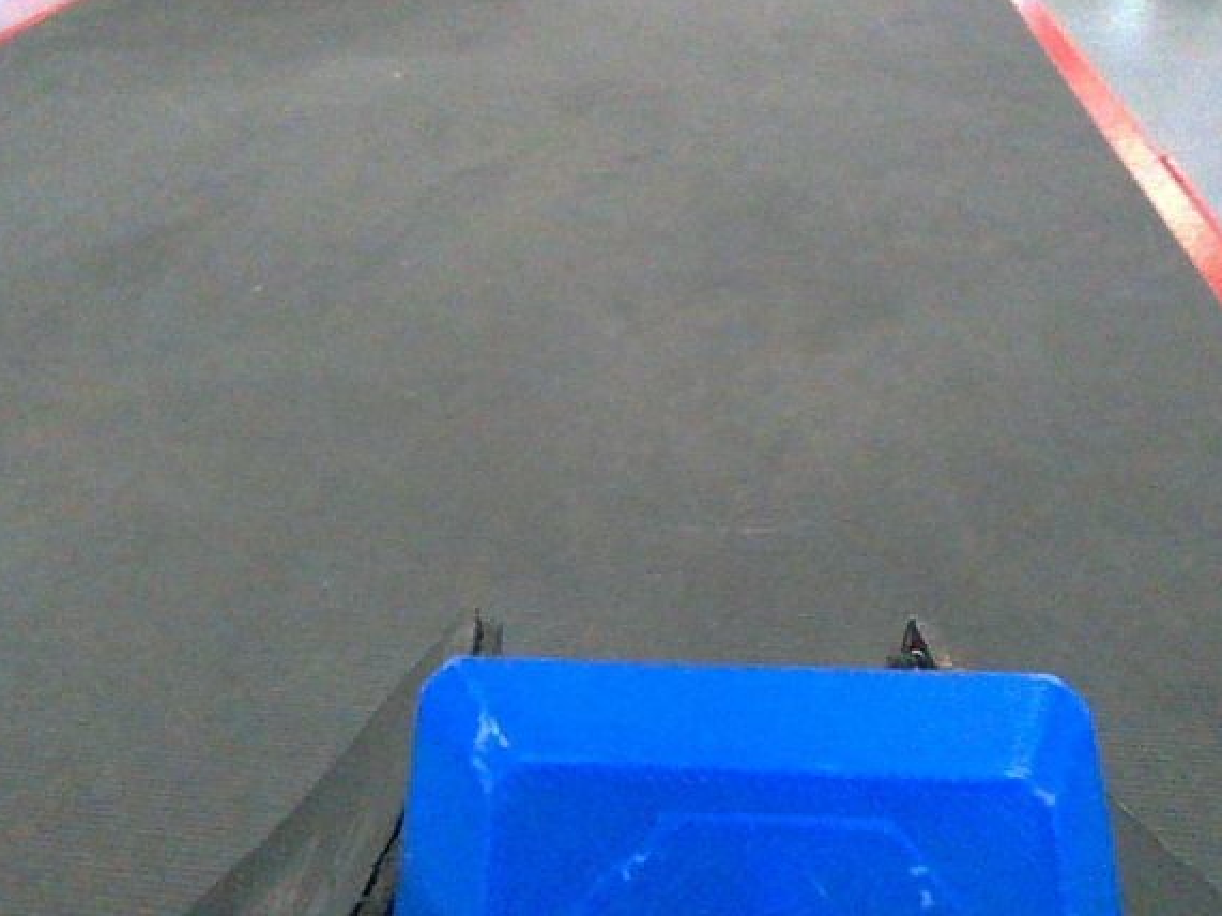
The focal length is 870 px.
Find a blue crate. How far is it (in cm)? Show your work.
Position in the image: (589, 788)
Opposite edges: (409, 787), (1101, 787)
Apparent size = 1101 - 409 = 692 px
True size ≈ 4.8 cm
Depth = focal length · true size / apparent size = 870 · 4.8 / 692 = 6.0 cm
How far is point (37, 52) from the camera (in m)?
1.070
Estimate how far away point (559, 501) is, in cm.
41.8
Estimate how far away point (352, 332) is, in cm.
54.8
